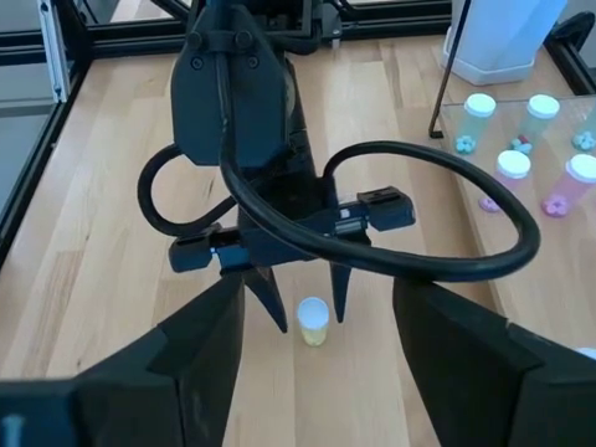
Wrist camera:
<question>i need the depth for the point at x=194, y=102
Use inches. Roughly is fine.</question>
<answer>8 inches</answer>
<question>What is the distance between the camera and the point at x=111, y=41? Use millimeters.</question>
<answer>663 millimeters</answer>
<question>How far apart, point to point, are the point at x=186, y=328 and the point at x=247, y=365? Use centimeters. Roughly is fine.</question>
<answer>32 centimeters</answer>
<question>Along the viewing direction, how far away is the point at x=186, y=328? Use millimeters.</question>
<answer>71 millimeters</answer>
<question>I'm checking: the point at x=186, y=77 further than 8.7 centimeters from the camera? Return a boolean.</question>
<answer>True</answer>
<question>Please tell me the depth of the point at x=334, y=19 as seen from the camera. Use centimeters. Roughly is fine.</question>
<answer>63 centimeters</answer>
